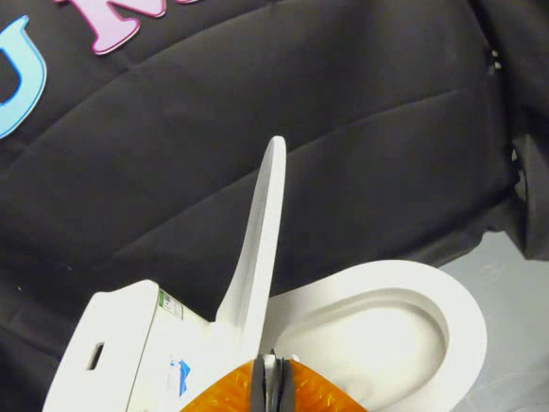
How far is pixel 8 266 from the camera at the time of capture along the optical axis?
0.679m

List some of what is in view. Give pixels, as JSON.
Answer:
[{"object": "thin white plastic toilet lid", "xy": [260, 238]}]

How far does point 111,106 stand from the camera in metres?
0.584

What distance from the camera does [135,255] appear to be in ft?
2.438

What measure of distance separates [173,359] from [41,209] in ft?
1.857

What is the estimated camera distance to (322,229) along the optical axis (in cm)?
80.5

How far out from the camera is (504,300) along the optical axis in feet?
2.237

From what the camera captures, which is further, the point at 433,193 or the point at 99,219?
the point at 433,193

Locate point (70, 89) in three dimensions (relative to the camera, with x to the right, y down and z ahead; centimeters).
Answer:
(-45.4, -31.9, 54.3)

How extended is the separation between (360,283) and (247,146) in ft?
1.337

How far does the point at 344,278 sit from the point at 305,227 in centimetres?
25.7

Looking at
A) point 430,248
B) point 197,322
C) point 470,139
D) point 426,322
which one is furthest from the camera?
point 430,248

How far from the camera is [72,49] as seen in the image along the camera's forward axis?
49.8 cm

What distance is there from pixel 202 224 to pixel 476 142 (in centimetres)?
82.2

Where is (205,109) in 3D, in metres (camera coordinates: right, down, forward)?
(-0.146, -0.242, 0.629)

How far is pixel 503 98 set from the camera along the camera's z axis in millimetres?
701

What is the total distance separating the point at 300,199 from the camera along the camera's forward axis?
0.757 meters
